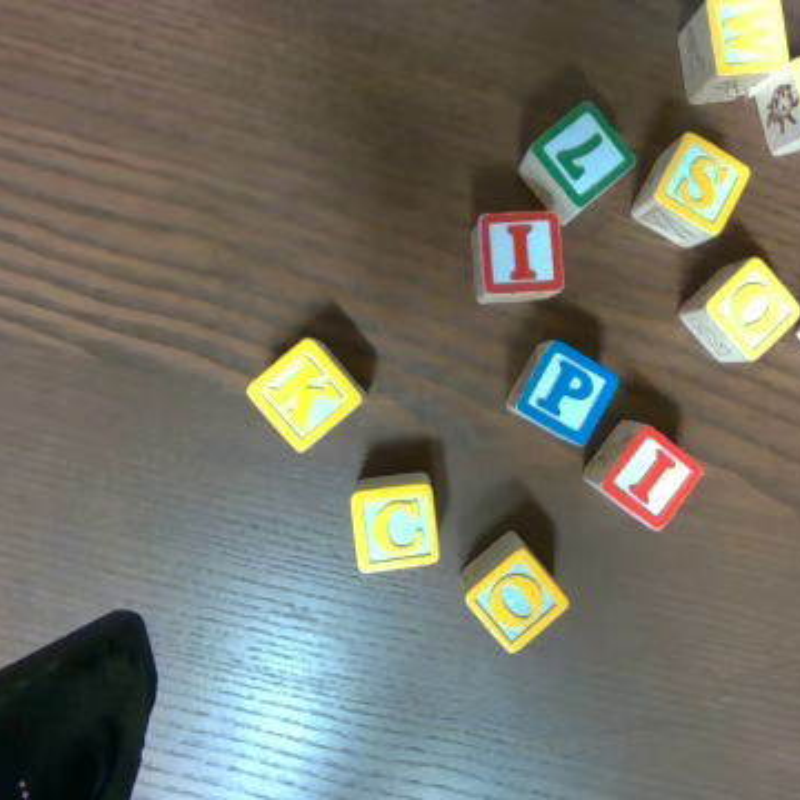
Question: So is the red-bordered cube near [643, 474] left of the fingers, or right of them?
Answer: right

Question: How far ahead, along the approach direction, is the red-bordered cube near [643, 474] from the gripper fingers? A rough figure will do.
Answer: about 161 millimeters

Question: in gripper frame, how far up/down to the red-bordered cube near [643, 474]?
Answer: down 72 millimeters

